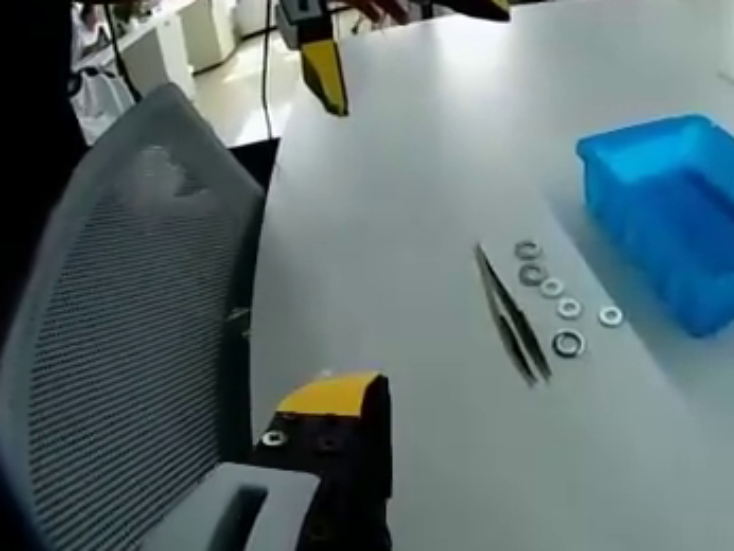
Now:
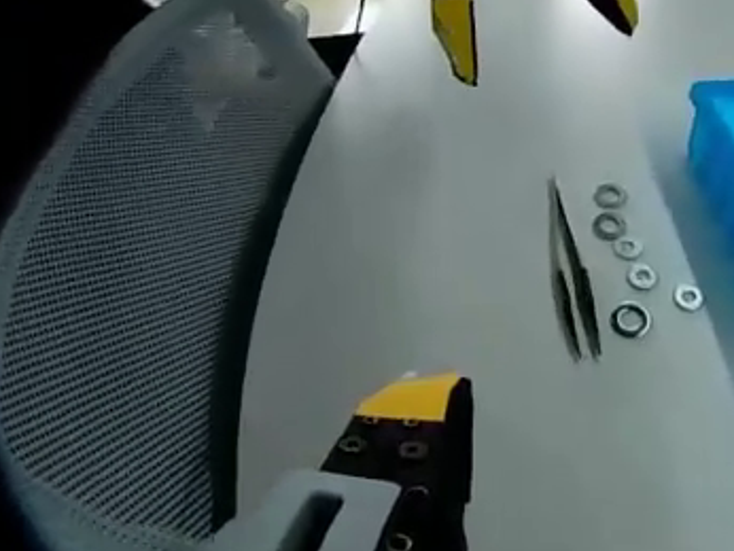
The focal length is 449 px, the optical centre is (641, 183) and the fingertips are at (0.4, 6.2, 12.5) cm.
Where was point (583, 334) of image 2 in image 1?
[533, 362]
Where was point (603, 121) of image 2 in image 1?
[507, 188]
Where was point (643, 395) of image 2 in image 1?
[589, 402]
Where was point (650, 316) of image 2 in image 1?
[583, 338]
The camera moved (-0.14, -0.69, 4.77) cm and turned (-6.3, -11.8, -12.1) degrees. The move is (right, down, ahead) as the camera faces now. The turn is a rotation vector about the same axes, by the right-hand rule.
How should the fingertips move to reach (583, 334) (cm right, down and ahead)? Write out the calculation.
Same point in image 1: (533, 362)
Lens distortion: too large to triangulate
Depth ≈ 20.5 cm
Right of the camera ≈ -2.8 cm
Down from the camera ≈ 7.2 cm
From the fingertips = (right, down, depth) − fingertips = (-2.8, 7.2, 20.5) − (0.4, 6.2, 12.5) = (-3.2, 1.0, 8.0) cm
Is that point where the fingertips would close? no
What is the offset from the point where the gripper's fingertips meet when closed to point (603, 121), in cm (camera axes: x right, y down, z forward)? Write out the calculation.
Same point in image 1: (507, 188)
Lens distortion: small
Without the rotation = (507, 188) rotated by (6.3, 11.8, 12.1) degrees = (609, 122)
Disparity in x = 609 − 603 = 6 px, too small to triangulate
Depth ≈ 32.6 cm
Right of the camera = (x − centre x) × depth / focal length = (603 − 641) × 32.6 / 449 = -2.8 cm
Down from the camera = (y − centre y) × depth / focal length = (121 − 183) × 32.6 / 449 = -4.5 cm
From the fingertips = (right, down, depth) − fingertips = (-2.8, -4.5, 32.6) − (0.4, 6.2, 12.5) = (-3.2, -10.7, 20.1) cm
Is that point where the fingertips would close? no
